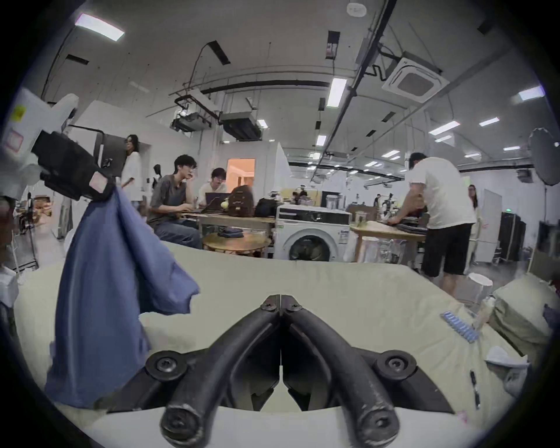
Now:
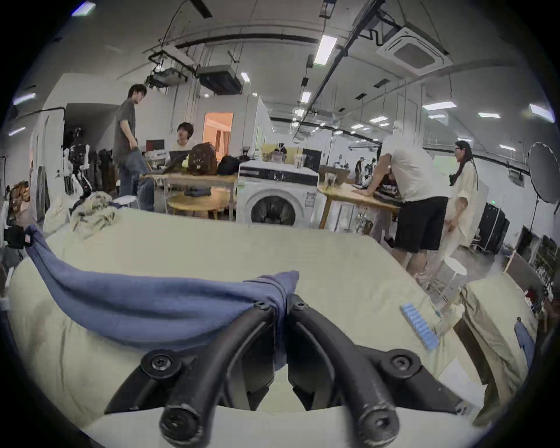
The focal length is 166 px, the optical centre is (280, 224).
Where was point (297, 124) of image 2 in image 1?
[313, 168]
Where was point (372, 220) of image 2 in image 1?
[397, 253]
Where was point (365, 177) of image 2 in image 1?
[384, 213]
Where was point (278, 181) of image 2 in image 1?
[314, 221]
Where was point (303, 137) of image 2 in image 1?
[319, 180]
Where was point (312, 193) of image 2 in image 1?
[345, 231]
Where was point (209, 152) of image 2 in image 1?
[248, 195]
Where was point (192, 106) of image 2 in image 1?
[216, 152]
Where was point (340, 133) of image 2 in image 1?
[355, 172]
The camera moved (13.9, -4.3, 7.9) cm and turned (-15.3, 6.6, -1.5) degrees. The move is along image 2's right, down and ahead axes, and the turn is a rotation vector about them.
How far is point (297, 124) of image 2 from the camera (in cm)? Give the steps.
Match in image 1: (313, 168)
Lens distortion: too large to triangulate
Estimated depth: about 676.1 cm
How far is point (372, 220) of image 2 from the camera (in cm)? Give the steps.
Match in image 1: (397, 253)
Lens distortion: too large to triangulate
Estimated depth: about 210.5 cm
